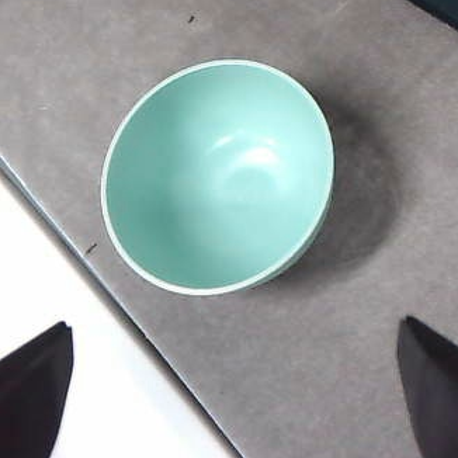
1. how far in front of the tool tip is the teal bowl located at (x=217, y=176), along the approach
23.3 centimetres.
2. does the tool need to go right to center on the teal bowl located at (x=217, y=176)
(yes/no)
No.
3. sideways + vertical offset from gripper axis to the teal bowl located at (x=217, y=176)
1.0 centimetres left / 5.2 centimetres down.
